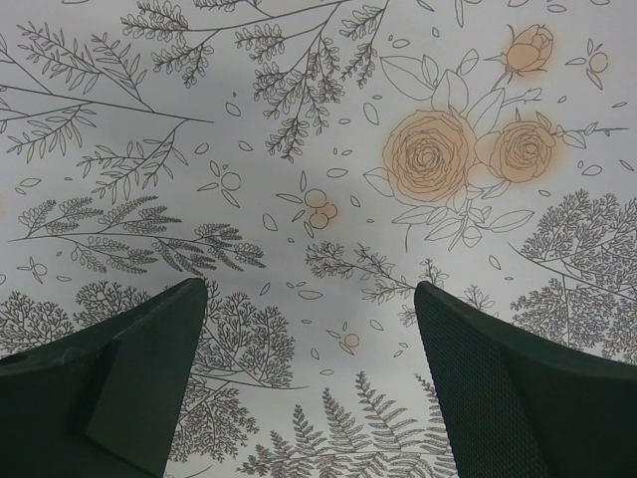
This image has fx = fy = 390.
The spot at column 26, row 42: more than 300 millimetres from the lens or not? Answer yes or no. no
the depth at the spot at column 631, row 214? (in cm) ~17.5 centimetres
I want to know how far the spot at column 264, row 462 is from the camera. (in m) ~0.210 metres
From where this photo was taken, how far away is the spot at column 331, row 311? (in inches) ~7.3 inches
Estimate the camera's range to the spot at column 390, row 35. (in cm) ~15.1 centimetres
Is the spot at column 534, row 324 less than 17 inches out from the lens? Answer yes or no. yes
